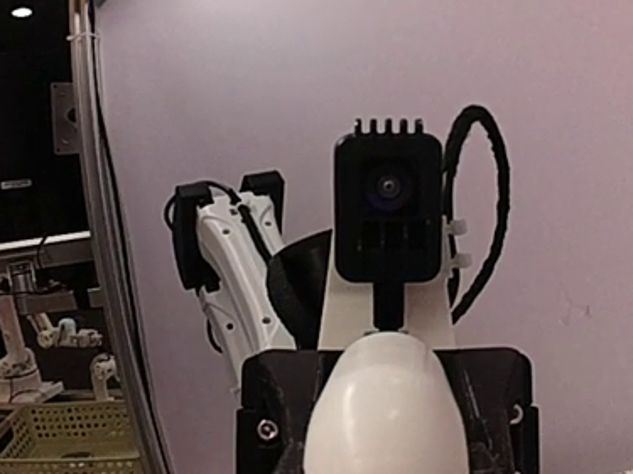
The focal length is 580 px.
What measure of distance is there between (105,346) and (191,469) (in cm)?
51.2

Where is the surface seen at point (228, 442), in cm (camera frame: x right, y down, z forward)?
(-12.0, 27.5, 73.4)

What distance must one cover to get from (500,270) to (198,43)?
46.7cm

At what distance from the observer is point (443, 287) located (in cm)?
20.2

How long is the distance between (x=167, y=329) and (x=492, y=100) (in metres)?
0.497

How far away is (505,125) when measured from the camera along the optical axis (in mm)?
644

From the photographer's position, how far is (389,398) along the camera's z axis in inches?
3.09

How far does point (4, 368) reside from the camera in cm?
116.6

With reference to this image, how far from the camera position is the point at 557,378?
2.190ft

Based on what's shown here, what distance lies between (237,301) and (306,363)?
24.7cm

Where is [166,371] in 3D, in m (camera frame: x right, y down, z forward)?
(-0.200, 0.180, 0.736)

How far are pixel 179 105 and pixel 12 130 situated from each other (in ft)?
0.963

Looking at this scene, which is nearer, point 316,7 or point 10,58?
point 316,7

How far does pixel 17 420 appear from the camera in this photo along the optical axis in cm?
90.8

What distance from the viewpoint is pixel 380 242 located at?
0.184 metres

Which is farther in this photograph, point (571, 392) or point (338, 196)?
point (571, 392)

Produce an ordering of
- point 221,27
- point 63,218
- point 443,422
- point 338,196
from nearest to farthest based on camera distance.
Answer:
point 443,422 → point 338,196 → point 221,27 → point 63,218

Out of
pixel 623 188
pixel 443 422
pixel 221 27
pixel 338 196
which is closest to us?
pixel 443 422

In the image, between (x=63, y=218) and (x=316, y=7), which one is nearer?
(x=316, y=7)

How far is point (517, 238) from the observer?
0.658m

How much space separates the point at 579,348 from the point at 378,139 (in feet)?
1.950

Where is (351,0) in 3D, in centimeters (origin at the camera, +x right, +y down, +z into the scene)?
(4.0, -28.4, 65.2)

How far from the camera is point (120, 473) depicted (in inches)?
29.52
